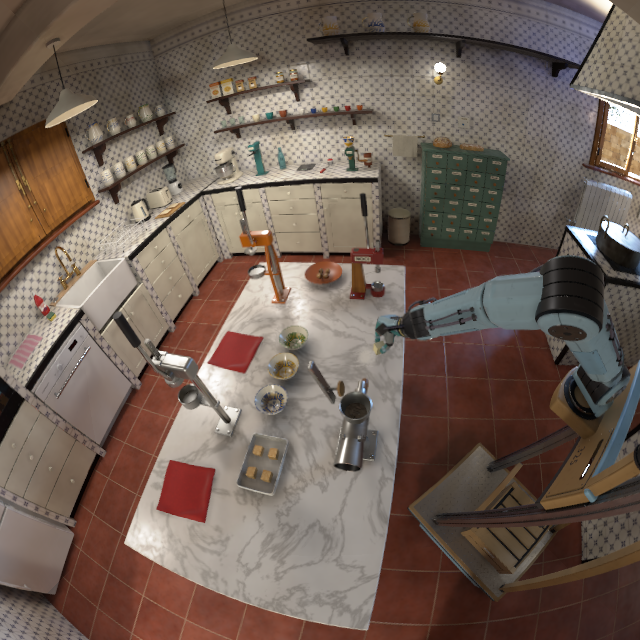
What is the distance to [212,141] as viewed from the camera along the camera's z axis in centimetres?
296.2

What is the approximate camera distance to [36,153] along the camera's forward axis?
129.6 centimetres

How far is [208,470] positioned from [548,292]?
105.6cm

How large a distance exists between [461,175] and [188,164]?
3193 millimetres

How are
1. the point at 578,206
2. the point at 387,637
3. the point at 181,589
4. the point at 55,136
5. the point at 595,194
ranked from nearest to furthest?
1. the point at 387,637
2. the point at 181,589
3. the point at 55,136
4. the point at 595,194
5. the point at 578,206

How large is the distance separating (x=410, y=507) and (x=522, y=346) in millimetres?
1596

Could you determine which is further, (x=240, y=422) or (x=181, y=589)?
(x=181, y=589)

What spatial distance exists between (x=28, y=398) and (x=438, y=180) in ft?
12.242

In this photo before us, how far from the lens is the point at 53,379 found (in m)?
1.383

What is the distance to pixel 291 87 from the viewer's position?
227.5cm

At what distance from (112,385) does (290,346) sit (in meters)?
1.682

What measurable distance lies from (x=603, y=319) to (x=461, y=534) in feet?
4.566

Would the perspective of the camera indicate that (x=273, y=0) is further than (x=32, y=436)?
Yes

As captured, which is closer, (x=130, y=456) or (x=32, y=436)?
(x=32, y=436)

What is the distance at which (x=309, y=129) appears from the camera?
2.719 m

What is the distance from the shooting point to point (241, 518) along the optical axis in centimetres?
77.8

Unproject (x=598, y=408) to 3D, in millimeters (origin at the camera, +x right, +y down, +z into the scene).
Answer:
(709, 225, 506)

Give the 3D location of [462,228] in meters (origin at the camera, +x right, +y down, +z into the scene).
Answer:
(1.510, -0.970, 2.838)

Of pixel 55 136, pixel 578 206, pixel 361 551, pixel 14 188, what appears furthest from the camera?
pixel 578 206

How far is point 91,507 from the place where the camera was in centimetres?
145.7

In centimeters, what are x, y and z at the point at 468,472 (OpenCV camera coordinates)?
(80.5, 82.7, 134.6)

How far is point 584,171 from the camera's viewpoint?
6.991ft

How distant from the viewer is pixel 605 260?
1.366 metres
